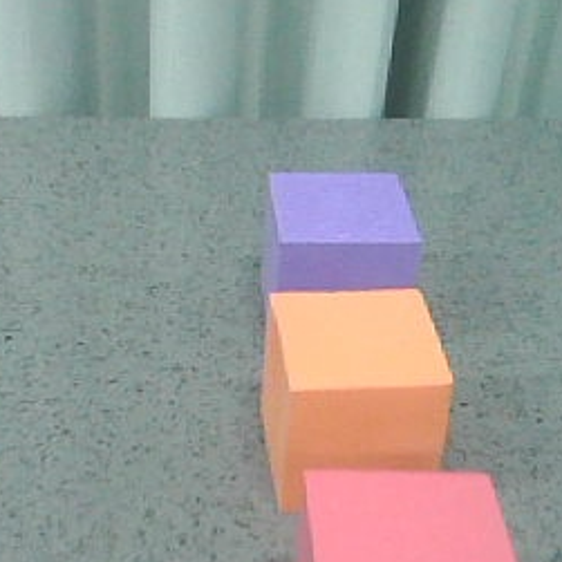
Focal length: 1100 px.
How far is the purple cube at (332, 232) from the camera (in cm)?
46.2
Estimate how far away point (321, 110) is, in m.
0.697
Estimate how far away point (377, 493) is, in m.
0.337
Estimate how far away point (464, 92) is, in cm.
68.5
